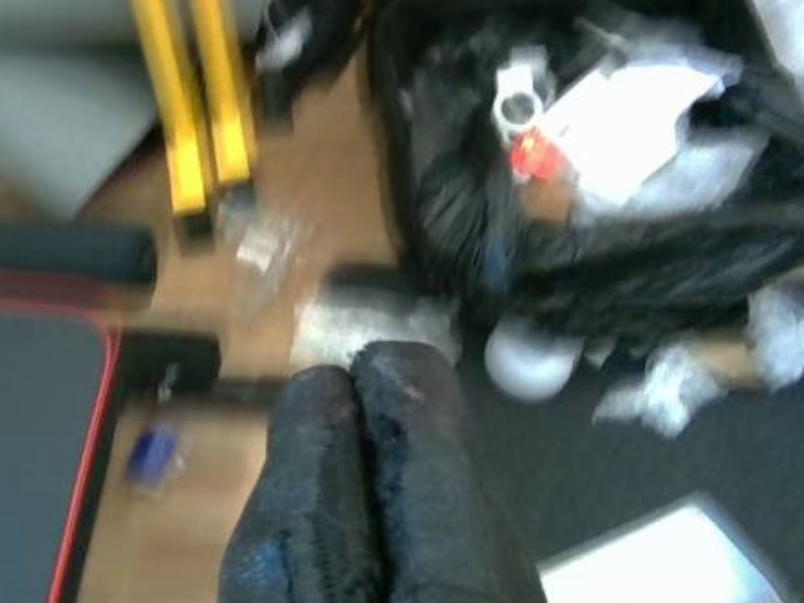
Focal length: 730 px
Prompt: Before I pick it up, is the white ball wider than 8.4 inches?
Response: nope

